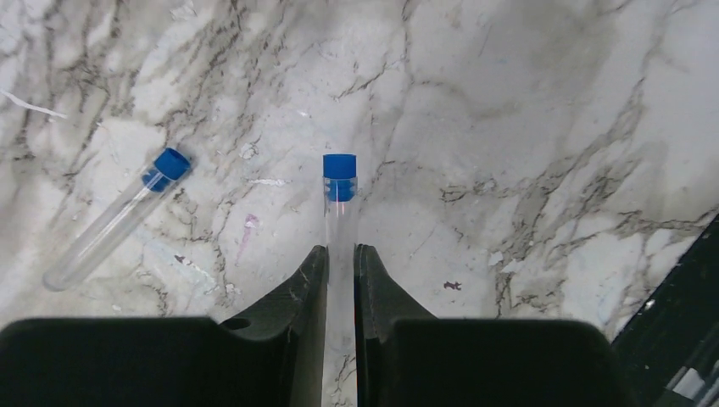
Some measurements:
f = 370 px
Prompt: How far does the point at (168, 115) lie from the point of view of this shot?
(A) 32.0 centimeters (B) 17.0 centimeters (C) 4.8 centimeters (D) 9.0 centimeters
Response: B

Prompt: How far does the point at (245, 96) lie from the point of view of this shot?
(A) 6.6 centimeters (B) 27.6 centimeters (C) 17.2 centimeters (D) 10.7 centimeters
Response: C

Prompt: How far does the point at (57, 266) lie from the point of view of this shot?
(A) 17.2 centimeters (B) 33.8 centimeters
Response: A

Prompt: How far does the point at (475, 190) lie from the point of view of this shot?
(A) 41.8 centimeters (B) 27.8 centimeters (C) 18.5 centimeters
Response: C

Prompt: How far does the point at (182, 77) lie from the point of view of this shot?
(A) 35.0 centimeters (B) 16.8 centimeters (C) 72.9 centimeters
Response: B

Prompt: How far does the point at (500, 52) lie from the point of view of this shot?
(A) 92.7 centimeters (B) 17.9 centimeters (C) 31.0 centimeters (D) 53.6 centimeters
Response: B

